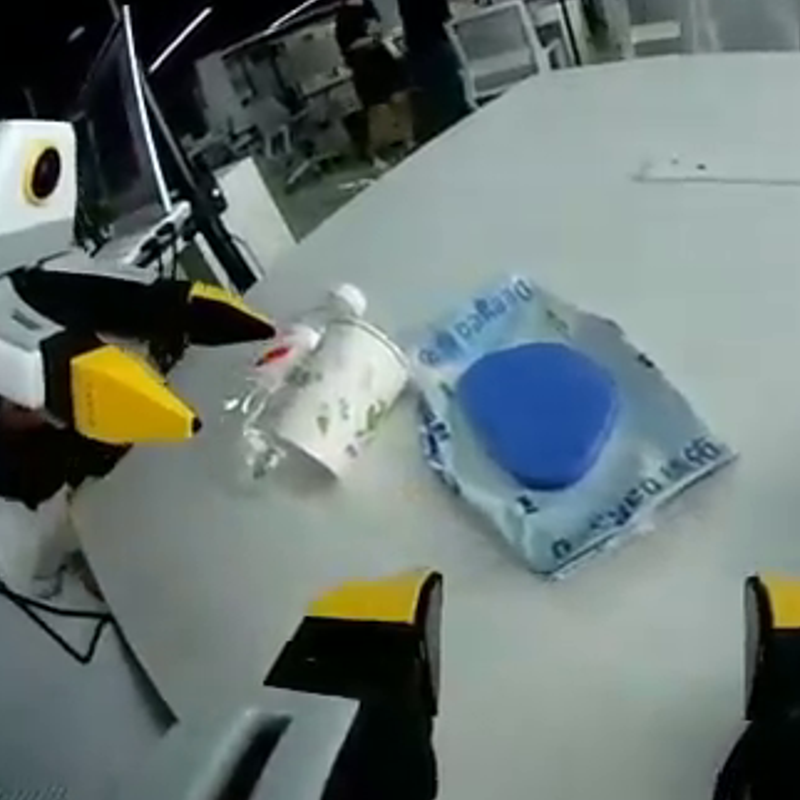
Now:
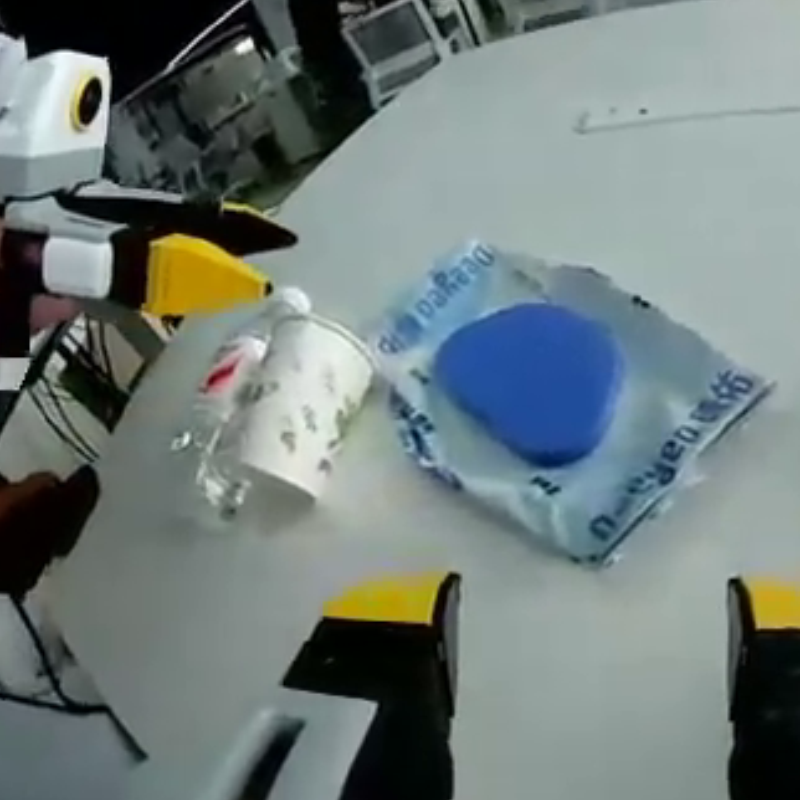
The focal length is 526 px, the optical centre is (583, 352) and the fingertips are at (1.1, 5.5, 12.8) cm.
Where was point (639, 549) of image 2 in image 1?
[588, 575]
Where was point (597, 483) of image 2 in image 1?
[568, 512]
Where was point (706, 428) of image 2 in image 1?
[668, 484]
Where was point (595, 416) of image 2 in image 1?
[581, 454]
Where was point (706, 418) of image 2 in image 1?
[672, 475]
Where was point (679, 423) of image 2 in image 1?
[647, 475]
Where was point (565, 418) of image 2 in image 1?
[556, 451]
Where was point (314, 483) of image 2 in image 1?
[338, 464]
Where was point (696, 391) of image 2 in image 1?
[671, 449]
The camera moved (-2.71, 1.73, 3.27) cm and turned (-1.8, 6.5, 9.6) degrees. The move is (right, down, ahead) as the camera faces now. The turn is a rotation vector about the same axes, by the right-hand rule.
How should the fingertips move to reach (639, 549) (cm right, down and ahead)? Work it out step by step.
In image 1: (588, 575)
Lens distortion: small
Corrected for the turn = (588, 575) rotated by (1.8, -6.5, -9.6) degrees = (564, 557)
Disparity in x = 564 - 639 = -75 px
Pixels from centre = 564 - 583 = -19 px
Depth = (focal length * move right - pixels from centre * move ahead) / disparity = (526 * (-2.71) - (-19) * 3.27) / (-75) = (-1425.46 - (-62.13)) / (-75) = -1363.33 / (-75) = 18.2 cm
Right of the camera ≈ 2.0 cm
Down from the camera ≈ 7.2 cm
From the fingertips = (right, down, depth) - fingertips = (2.0, 7.2, 18.2) - (1.1, 5.5, 12.8) = (0.9, 1.7, 5.4) cm
Would the fingertips close on that exact spot? no
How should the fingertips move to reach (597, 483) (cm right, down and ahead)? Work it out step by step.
In image 1: (568, 512)
Lens distortion: small
Corrected for the turn = (568, 512) rotated by (1.8, -6.5, -9.6) degrees = (534, 500)
Disparity in x = 534 - 597 = -63 px
Pixels from centre = 534 - 583 = -49 px
Depth = (focal length * move right - pixels from centre * move ahead) / disparity = (526 * (-2.71) - (-49) * 3.27) / (-63) = (-1425.46 - (-160.23)) / (-63) = -1265.23 / (-63) = 20.1 cm
Right of the camera = (x - centre x) * depth / focal length = (597 - 583) * 20.1 / 526 = 0.5 cm
Down from the camera = (y - centre y) * depth / focal length = (483 - 352) * 20.1 / 526 = 5.0 cm
From the fingertips = (right, down, depth) - fingertips = (0.5, 5.0, 20.1) - (1.1, 5.5, 12.8) = (-0.6, -0.5, 7.3) cm
Would the fingertips close on that exact spot? no
